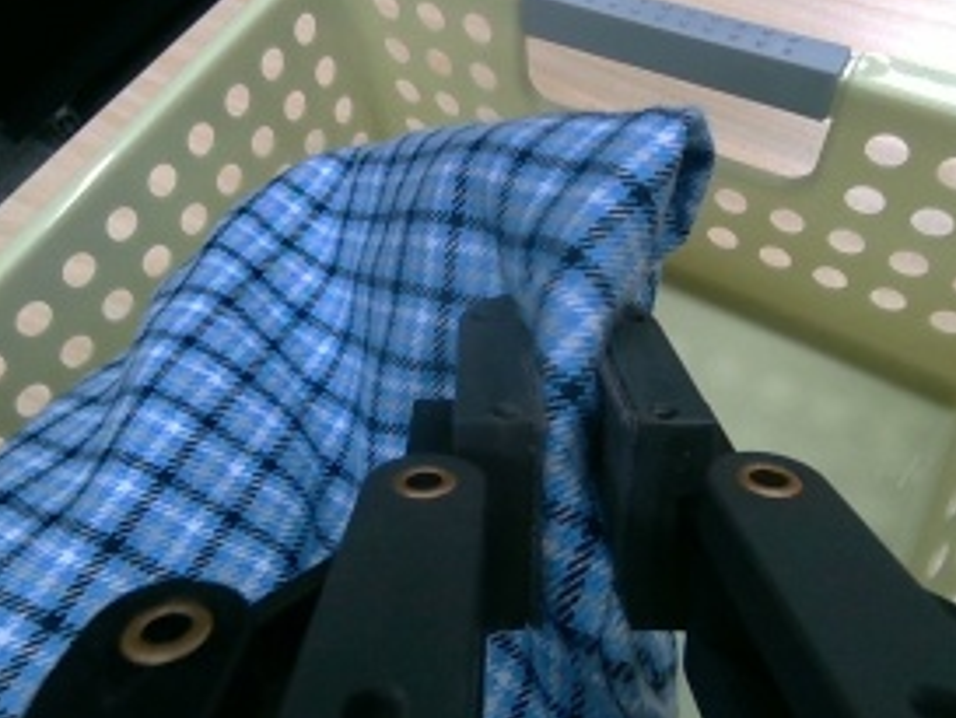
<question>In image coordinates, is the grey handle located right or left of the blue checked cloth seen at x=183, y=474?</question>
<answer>right</answer>
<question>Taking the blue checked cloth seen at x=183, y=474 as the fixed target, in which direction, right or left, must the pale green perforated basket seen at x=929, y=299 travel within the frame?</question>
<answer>left</answer>
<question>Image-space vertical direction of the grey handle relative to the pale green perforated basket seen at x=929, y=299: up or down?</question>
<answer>up</answer>
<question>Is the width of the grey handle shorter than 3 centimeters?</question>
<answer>yes</answer>
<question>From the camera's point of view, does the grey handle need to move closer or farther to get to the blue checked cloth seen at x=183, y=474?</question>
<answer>closer</answer>
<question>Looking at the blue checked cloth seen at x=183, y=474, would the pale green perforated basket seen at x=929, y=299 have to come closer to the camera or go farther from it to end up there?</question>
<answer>closer</answer>
